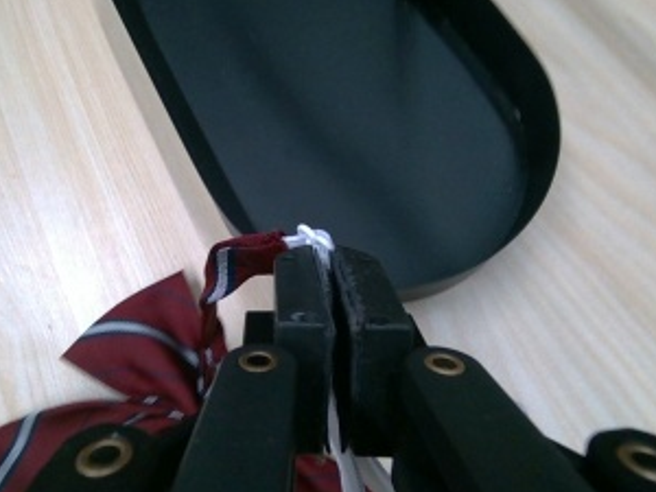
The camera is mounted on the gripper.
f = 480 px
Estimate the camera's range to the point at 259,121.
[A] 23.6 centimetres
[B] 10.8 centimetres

[A]

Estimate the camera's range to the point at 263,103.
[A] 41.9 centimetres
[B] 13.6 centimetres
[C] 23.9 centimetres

[C]

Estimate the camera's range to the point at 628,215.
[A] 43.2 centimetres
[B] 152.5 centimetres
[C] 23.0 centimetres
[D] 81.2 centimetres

[C]

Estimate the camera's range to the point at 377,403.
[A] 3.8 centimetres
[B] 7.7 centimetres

[B]

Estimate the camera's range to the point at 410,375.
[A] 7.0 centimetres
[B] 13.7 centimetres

[A]

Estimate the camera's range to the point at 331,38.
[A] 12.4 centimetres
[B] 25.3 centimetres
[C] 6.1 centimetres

[B]

